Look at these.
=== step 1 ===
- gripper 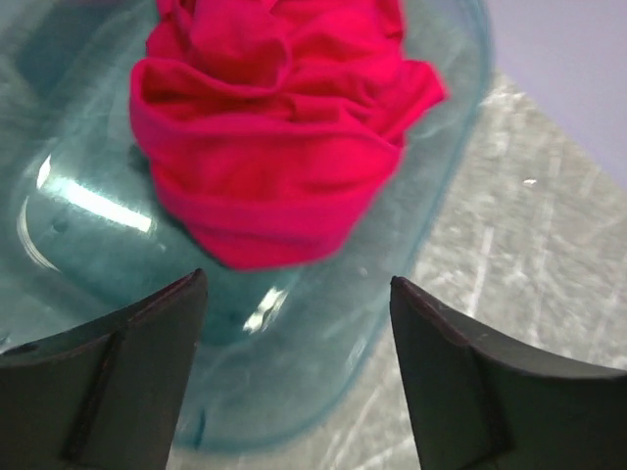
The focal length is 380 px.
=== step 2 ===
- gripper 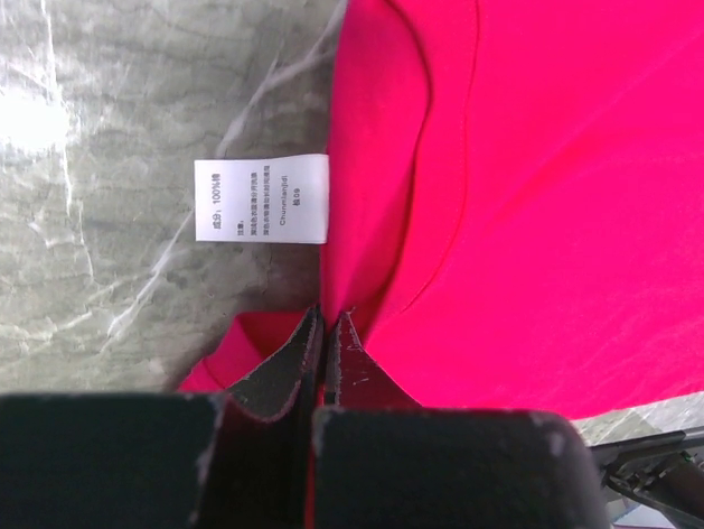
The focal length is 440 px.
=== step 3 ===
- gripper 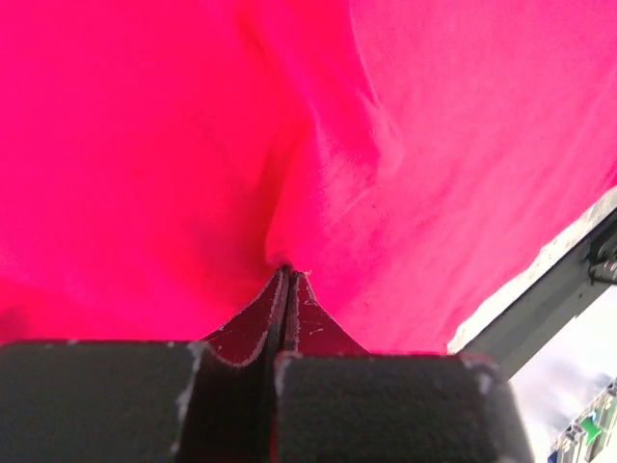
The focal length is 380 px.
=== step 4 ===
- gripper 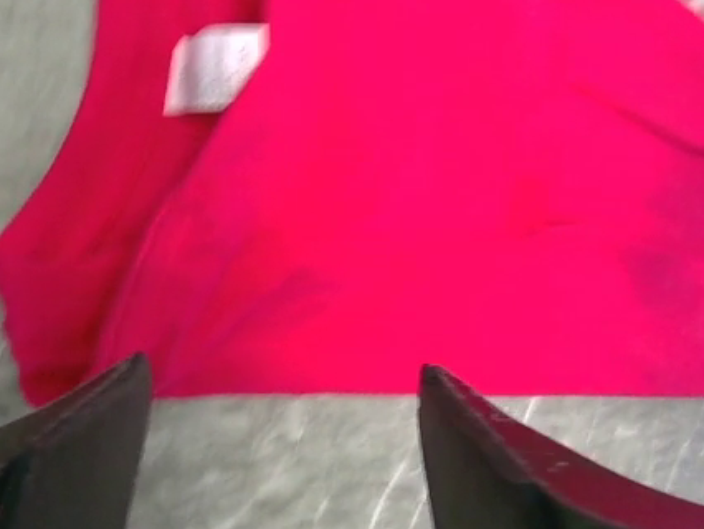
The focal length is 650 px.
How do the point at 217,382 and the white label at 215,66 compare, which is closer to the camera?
the white label at 215,66
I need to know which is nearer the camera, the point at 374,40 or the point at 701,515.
the point at 701,515
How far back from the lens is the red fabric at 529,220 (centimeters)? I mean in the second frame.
19.4 cm
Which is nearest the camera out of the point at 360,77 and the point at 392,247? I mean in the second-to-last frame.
the point at 360,77
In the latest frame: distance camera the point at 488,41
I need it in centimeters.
31.8 cm
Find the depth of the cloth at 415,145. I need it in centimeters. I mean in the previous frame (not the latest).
20.1 cm
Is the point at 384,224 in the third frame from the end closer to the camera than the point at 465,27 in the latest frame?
yes
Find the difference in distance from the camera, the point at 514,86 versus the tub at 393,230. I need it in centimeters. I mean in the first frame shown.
8.2 cm
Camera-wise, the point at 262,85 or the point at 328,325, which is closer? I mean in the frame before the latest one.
the point at 328,325
